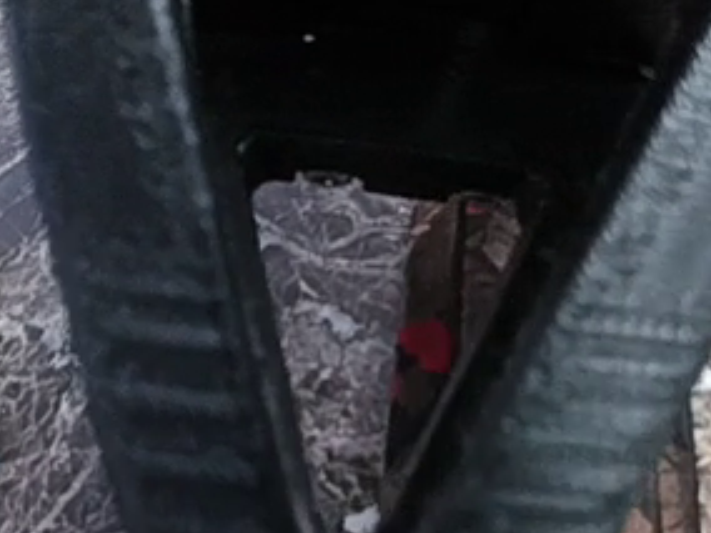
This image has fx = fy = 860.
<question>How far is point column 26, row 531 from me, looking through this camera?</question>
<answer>Roughly 0.145 meters.</answer>
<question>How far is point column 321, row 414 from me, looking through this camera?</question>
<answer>Roughly 0.154 meters.</answer>
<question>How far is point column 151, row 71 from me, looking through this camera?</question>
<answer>Roughly 0.045 meters.</answer>
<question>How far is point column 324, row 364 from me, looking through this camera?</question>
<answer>Roughly 0.163 meters.</answer>
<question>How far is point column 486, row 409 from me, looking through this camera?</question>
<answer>Roughly 0.046 meters.</answer>
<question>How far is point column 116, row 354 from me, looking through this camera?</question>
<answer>Roughly 0.046 meters.</answer>
